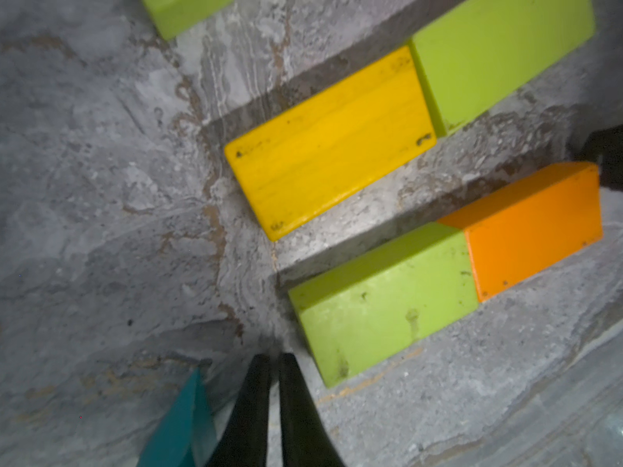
Q1. I'm curious how wide the yellow brick near (360, 129) is.
1) 1.5 centimeters
2) 2.8 centimeters
3) 5.3 centimeters
A1. 2

Q2. How long is the yellow brick near (360, 129) at its longest point?
1) 31.9 centimeters
2) 5.8 centimeters
3) 18.1 centimeters
4) 10.2 centimeters
A2. 2

Q3. Give an estimate of the overall length of the green block near (399, 292).
1) 10.8 centimeters
2) 5.9 centimeters
3) 3.3 centimeters
4) 1.8 centimeters
A3. 2

Q4. If I'm looking through this camera, how far away is the orange block near (536, 221)?
1) 4.6 centimeters
2) 17.5 centimeters
3) 8.9 centimeters
A4. 3

